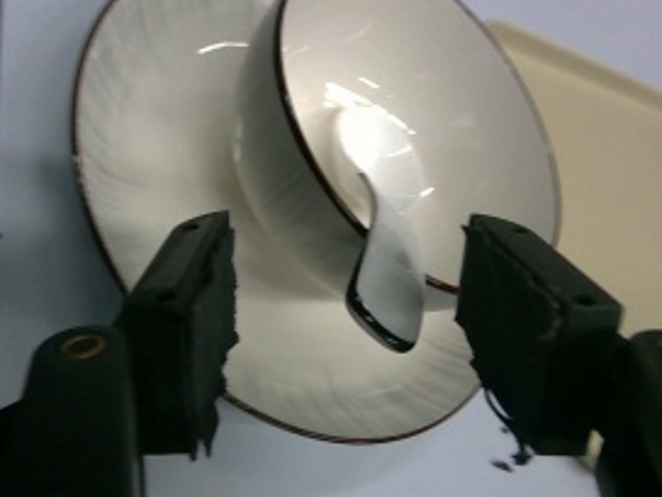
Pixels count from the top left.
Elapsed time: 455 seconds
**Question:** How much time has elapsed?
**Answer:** 455 seconds

**Question:** What distance is the spot at pixel (290, 222) from the camera at in mm? No need to be exact. Format: JSON
**Answer:** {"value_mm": 133}

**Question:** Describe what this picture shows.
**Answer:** Two black gripper jaws are open over a white bowl with a glossy spoon in it, resting on a white plate, with a cream tray-like object to the right.

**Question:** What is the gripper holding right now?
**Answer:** Nothing, its jaws are open

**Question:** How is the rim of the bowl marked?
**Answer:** The bowl has a thin dark line running along its rim.

**Question:** How far is the spot at pixel (578, 28) from me, looking through this camera in mm? No need to be exact. Format: JSON
**Answer:** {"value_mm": 432}

